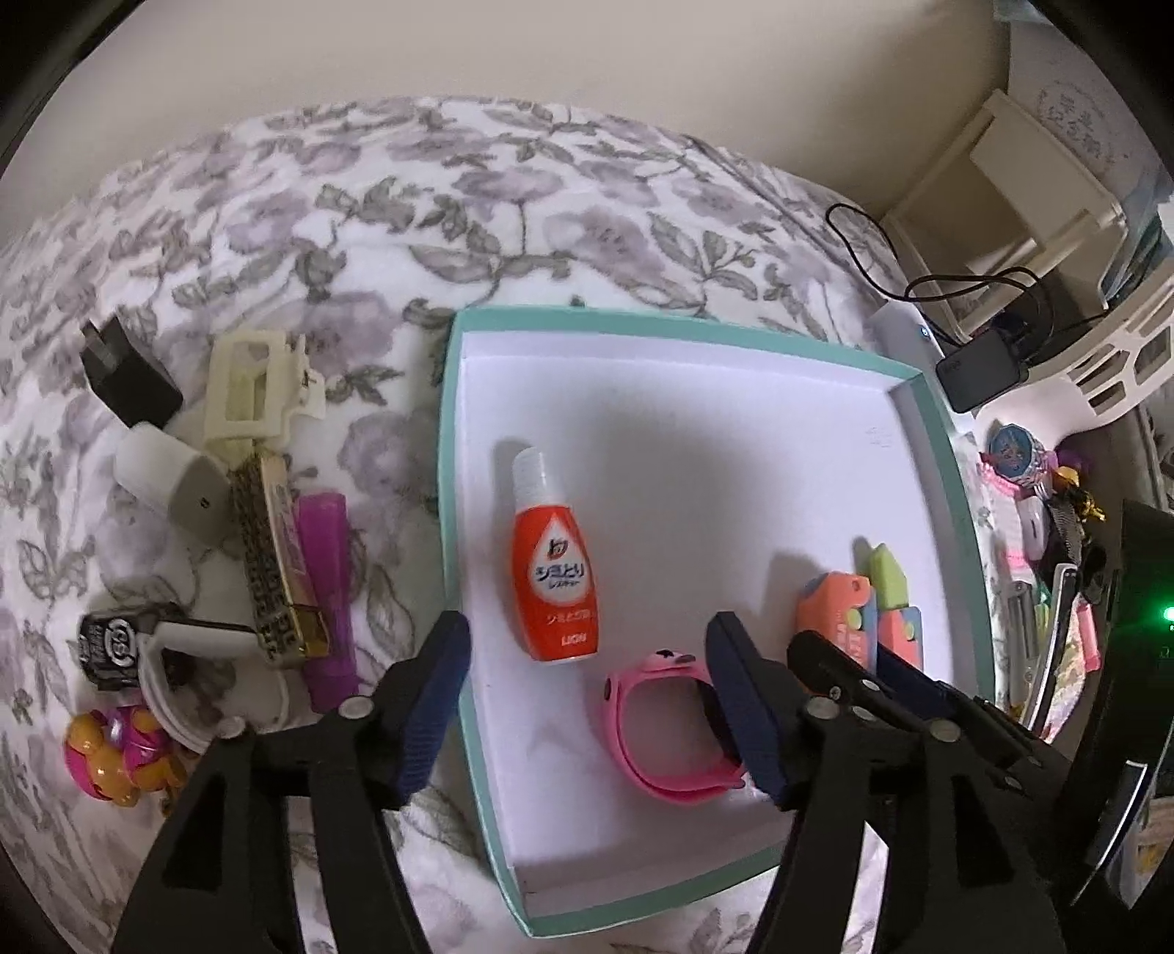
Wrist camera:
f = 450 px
**Question:** Someone facing the camera is told to glance toward the purple lighter. With 12 o'clock straight ahead, should they glance nearer 3 o'clock or 9 o'clock?
(a) 3 o'clock (b) 9 o'clock
**Answer:** a

**Question:** Rotate the picture 90 degrees clockwise. Does the orange-red glue tube end up below or above the purple lighter?
(a) above (b) below
**Answer:** b

